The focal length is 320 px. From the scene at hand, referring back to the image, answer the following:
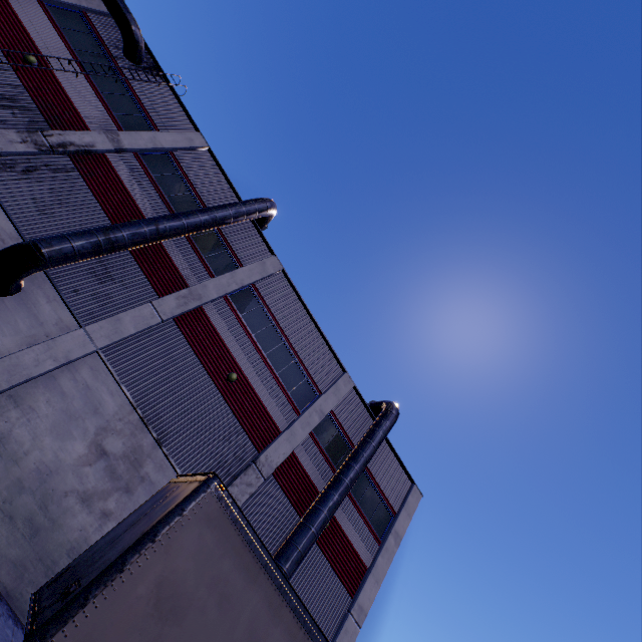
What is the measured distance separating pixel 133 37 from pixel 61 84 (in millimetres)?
4878

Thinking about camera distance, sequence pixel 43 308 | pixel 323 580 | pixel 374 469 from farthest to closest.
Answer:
pixel 374 469
pixel 323 580
pixel 43 308

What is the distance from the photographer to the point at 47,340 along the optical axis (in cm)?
1077

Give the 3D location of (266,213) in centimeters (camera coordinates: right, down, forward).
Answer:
(-295, -581, 1730)

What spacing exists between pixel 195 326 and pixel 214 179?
8.88 m

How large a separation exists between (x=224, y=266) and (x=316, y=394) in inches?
328

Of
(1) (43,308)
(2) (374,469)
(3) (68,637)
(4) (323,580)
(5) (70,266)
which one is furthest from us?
(2) (374,469)

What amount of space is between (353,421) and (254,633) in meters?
13.3

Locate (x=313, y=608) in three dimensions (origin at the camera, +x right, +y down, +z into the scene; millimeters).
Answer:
(-315, 12038, 13445)

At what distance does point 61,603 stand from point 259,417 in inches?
410

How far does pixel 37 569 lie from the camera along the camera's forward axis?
9.07 metres

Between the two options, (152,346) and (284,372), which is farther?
(284,372)

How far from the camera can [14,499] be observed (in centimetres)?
924

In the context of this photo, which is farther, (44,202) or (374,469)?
(374,469)

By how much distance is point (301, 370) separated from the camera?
56.7 ft

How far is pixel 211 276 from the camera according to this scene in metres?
15.7

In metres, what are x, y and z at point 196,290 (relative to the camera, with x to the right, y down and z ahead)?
(-5.73, -1.40, 14.72)

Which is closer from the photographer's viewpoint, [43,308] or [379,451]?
[43,308]

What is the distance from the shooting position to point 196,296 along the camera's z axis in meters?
14.6

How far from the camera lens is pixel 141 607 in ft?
15.2

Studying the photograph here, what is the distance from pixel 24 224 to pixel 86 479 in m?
9.28

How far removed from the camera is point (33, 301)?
435 inches

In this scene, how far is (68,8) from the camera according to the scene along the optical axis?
15.8 meters
